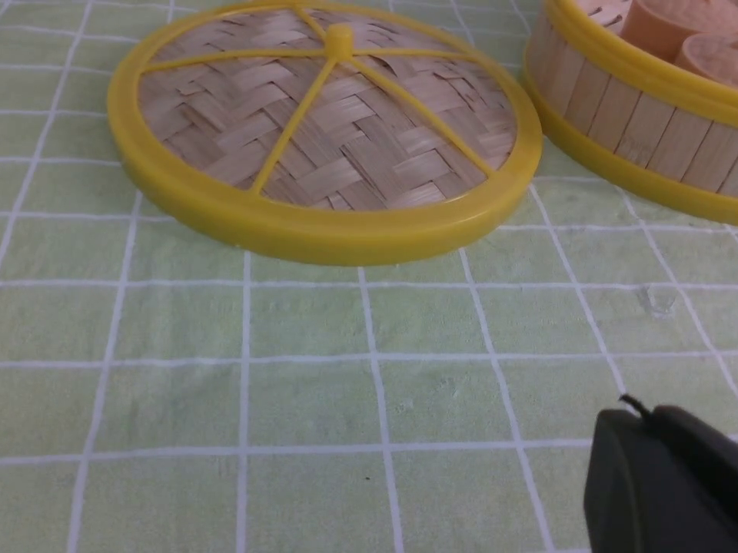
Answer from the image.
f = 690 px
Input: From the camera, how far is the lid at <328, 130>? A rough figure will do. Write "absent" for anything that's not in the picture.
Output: I'd say 32 cm.
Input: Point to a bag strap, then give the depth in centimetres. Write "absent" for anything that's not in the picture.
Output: absent
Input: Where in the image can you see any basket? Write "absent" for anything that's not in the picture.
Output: <689, 130>
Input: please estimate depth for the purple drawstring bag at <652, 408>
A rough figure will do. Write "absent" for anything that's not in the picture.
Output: absent
